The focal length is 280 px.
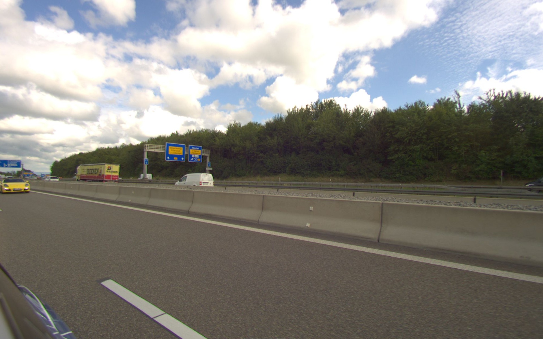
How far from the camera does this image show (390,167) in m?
46.6

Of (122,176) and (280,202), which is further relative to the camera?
(122,176)

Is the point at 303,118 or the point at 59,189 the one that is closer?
the point at 59,189

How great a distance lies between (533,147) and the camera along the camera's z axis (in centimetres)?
3504

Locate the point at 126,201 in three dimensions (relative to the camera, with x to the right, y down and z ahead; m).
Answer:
(-7.13, 1.61, 14.29)

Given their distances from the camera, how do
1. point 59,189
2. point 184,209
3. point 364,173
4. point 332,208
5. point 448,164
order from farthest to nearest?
point 364,173 > point 448,164 > point 59,189 > point 184,209 > point 332,208

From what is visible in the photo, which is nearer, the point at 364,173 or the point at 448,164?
the point at 448,164

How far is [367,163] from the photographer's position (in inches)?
1930

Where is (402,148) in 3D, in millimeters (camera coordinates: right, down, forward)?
(21255, -3107, 44320)

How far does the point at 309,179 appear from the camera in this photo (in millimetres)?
55752

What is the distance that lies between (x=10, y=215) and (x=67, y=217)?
2516mm

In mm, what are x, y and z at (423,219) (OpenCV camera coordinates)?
(3072, 980, 5536)

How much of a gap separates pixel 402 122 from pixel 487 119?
422 inches

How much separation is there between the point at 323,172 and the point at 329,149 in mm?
4544

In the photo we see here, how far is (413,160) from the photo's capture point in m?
44.4

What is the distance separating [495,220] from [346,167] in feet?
156

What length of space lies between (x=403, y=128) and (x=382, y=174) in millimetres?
8026

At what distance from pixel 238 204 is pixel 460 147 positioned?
145ft

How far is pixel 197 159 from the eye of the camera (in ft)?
234

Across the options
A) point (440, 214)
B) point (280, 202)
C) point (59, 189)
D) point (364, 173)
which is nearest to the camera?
point (440, 214)

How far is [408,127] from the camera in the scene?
4386cm

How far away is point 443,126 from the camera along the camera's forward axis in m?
43.0

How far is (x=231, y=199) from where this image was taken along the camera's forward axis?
921 centimetres
